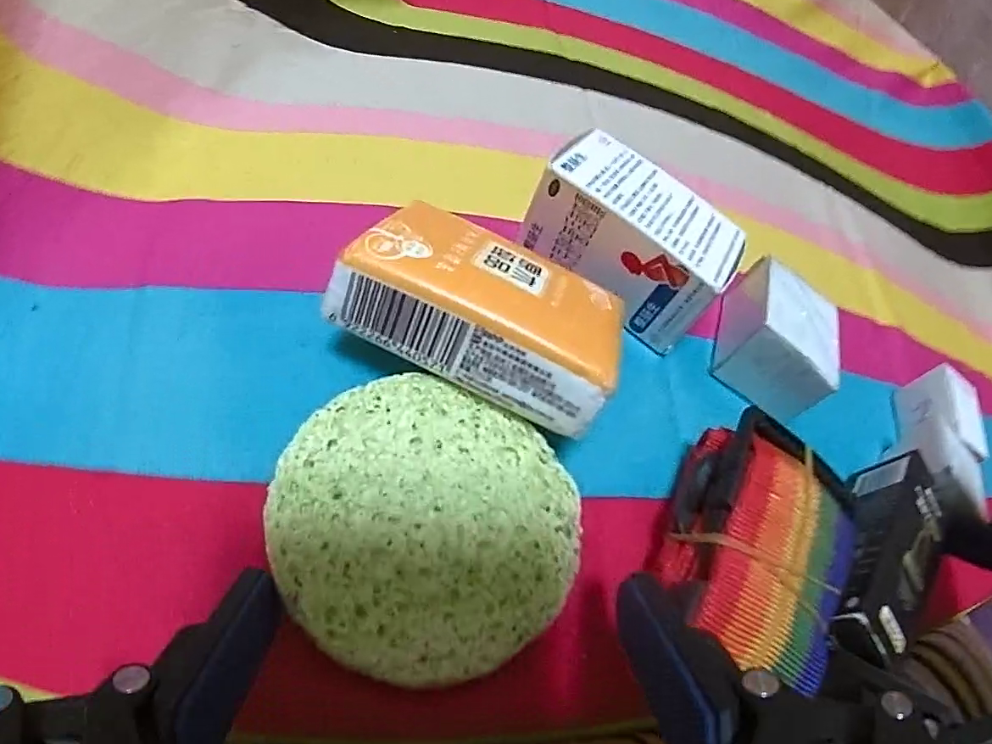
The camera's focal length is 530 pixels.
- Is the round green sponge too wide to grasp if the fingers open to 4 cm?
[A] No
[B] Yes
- B
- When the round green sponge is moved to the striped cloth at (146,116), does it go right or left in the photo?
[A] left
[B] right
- A
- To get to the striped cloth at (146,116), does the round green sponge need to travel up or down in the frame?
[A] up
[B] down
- A
